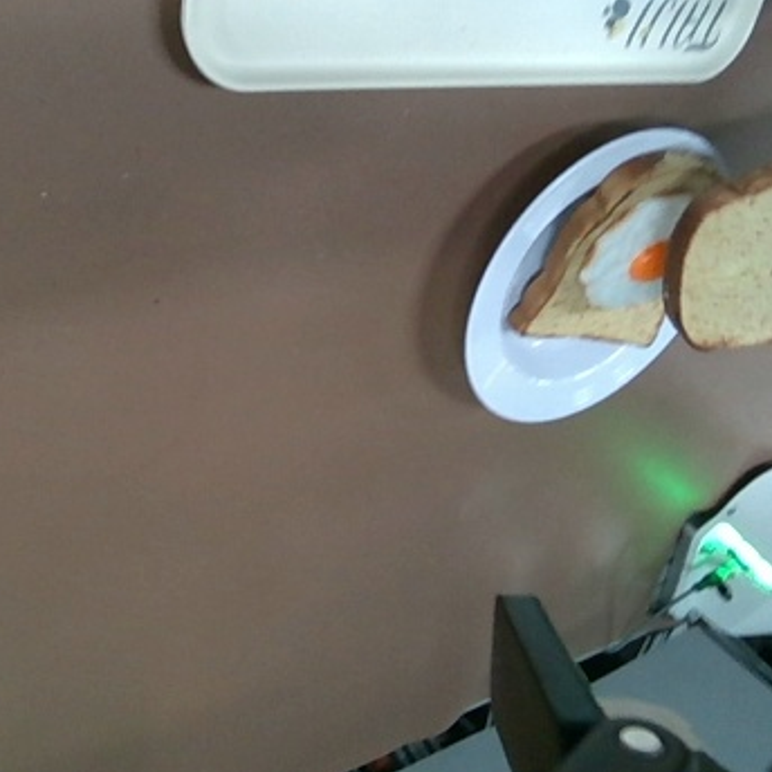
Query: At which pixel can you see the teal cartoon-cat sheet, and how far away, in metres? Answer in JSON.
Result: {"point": null, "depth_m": null}
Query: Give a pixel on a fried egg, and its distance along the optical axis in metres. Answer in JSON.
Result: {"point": [609, 254], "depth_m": 0.537}
